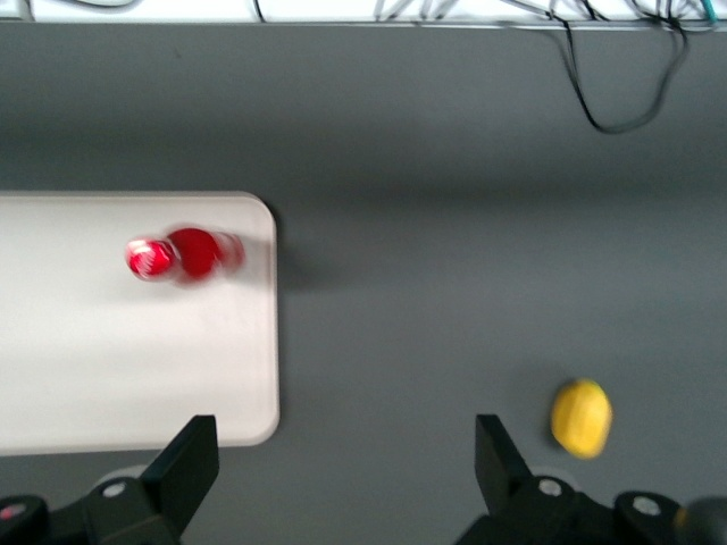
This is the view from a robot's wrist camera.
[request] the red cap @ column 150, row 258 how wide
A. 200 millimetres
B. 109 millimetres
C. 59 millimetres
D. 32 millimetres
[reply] D.
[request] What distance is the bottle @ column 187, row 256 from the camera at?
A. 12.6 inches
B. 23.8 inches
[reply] A.
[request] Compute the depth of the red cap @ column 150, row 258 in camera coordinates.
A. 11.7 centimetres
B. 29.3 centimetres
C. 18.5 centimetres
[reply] B.
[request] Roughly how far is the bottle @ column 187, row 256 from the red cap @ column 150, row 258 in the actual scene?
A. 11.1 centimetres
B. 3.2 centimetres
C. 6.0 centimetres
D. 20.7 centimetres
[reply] B.
